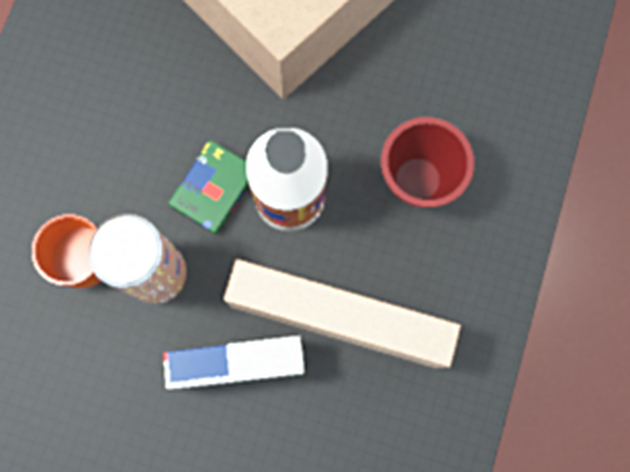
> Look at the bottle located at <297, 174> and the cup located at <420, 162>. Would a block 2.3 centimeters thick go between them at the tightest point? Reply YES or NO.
YES.
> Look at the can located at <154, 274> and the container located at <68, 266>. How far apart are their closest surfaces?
About 1.2 centimeters.
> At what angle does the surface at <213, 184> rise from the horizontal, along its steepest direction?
About 0°.
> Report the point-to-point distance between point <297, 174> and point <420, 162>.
About 17.6 centimeters.
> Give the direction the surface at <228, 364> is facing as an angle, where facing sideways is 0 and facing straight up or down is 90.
About 90°.
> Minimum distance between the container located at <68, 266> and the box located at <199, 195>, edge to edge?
About 6.1 centimeters.
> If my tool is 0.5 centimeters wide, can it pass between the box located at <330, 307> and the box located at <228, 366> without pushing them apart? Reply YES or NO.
YES.
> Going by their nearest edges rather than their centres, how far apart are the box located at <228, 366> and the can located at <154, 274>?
About 4.6 centimeters.
